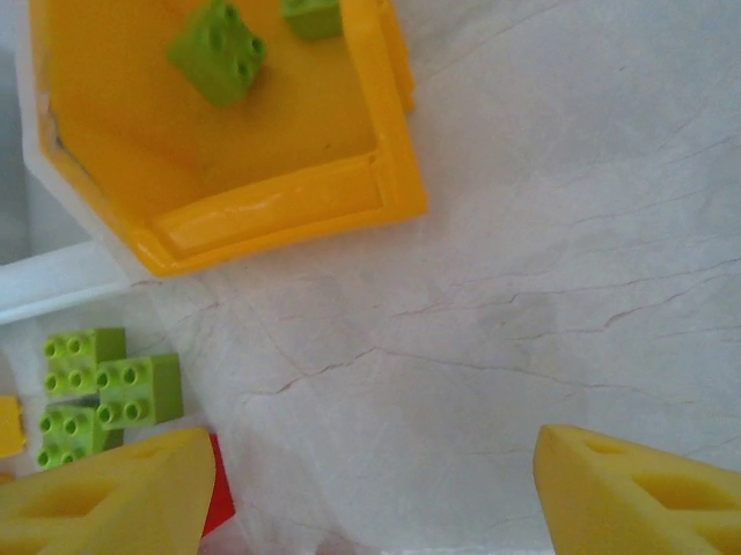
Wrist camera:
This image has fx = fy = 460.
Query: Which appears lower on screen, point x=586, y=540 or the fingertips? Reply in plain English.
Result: In the frame, point x=586, y=540 appears lower than the fingertips.
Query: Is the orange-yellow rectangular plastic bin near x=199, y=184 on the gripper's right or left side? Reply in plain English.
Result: From what I can see, left.
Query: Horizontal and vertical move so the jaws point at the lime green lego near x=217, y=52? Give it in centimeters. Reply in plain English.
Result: You'd go 6.5 cm to the left and 7.4 cm up.
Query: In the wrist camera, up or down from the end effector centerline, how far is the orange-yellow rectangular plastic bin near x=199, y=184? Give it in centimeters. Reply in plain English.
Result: Around 1.7 cm up, I think.
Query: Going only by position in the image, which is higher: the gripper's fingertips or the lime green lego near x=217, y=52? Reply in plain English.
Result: In the image, the lime green lego near x=217, y=52 appears higher than the gripper's fingertips.
